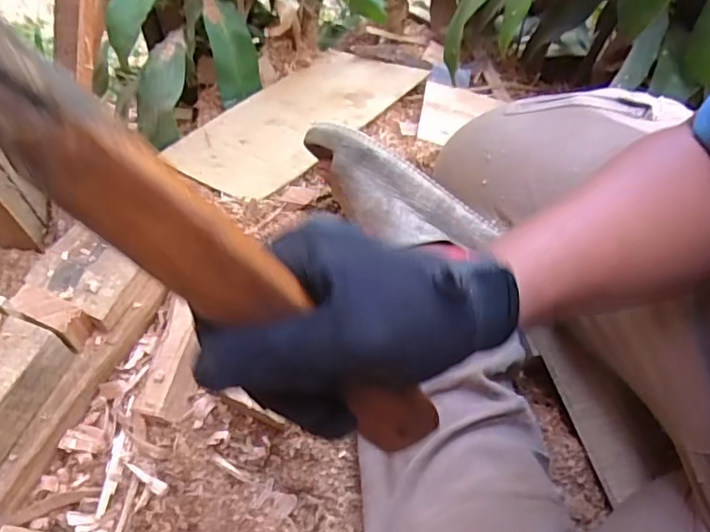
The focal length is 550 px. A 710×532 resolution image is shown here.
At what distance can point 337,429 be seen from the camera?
0.268m

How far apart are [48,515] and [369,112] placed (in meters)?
0.644

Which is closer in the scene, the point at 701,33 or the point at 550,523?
the point at 550,523

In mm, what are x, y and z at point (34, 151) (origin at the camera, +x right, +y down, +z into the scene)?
(-98, -35, 161)

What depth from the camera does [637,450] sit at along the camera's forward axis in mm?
510

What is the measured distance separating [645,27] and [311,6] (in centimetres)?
52.8

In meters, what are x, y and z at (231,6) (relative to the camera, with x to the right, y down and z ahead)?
(-0.201, -0.425, 0.881)

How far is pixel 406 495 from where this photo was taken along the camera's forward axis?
0.410 metres

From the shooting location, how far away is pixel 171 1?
3.097 ft

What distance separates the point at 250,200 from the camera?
67.5 cm

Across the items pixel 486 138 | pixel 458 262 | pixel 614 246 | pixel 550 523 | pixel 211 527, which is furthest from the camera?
pixel 486 138

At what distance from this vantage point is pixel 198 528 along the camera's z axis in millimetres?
454

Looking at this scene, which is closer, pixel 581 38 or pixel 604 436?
pixel 604 436

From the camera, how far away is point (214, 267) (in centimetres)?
20.4

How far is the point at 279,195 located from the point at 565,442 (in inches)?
16.66

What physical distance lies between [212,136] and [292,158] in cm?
14.6

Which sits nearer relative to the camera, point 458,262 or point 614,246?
point 458,262

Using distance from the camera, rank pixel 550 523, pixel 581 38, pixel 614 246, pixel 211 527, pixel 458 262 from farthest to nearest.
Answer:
pixel 581 38 > pixel 211 527 > pixel 550 523 > pixel 614 246 > pixel 458 262

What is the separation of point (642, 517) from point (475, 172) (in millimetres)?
347

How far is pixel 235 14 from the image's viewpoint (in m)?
0.882

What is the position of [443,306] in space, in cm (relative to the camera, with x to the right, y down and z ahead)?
(3.9, 1.8, 24.8)

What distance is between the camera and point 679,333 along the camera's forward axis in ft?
1.382

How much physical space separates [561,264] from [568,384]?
0.929 ft
